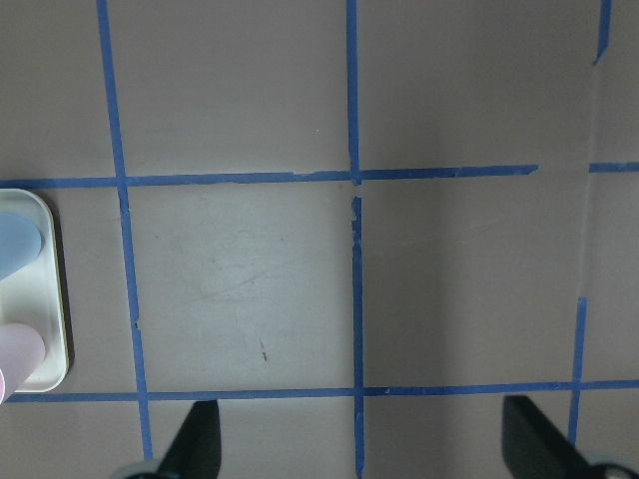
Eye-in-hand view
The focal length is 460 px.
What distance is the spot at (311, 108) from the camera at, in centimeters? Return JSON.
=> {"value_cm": 45.8}
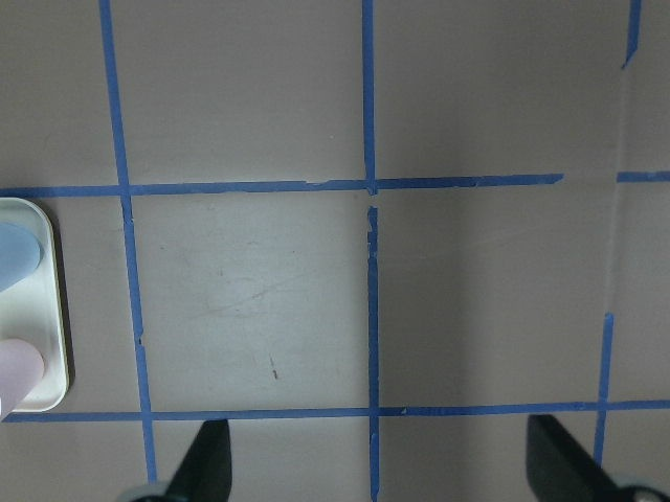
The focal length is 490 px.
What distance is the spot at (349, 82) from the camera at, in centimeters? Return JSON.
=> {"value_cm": 45.1}
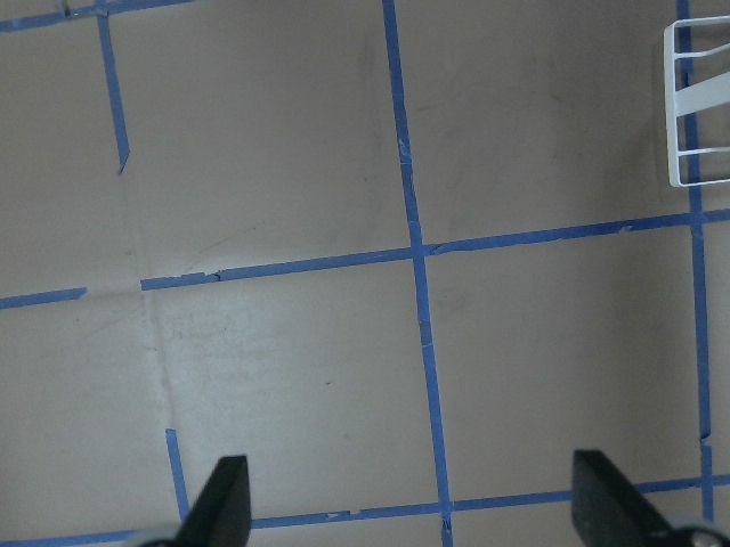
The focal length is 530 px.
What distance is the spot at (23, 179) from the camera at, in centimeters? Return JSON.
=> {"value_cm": 47.2}
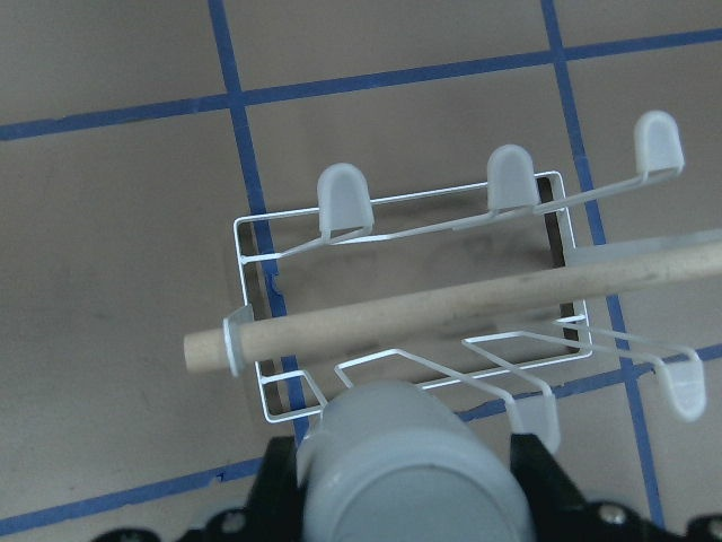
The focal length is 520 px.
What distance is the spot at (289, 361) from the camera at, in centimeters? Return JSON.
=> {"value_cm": 34.8}
